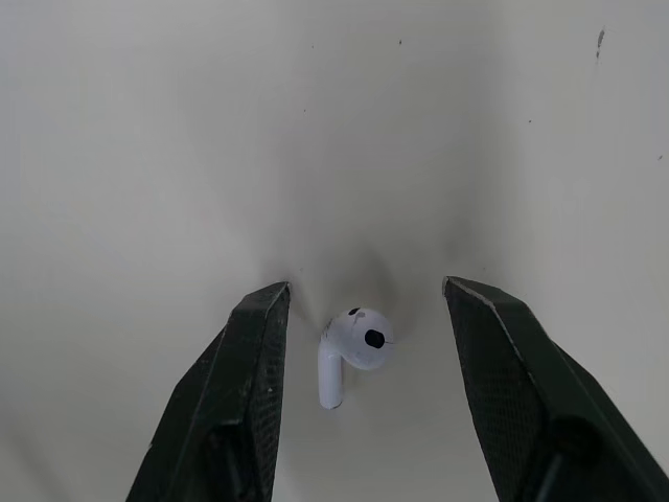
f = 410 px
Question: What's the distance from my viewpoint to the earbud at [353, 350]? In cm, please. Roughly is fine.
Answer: 9cm or so.

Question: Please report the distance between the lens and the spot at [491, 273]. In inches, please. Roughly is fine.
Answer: Roughly 4in.

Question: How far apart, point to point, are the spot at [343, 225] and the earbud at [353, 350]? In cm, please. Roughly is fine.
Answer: Just about 3cm.

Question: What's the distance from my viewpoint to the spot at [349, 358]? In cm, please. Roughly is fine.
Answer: The spot at [349, 358] sits about 10cm away.

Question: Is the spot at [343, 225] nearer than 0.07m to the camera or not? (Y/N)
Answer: N.

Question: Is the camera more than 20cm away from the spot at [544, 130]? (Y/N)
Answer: N.

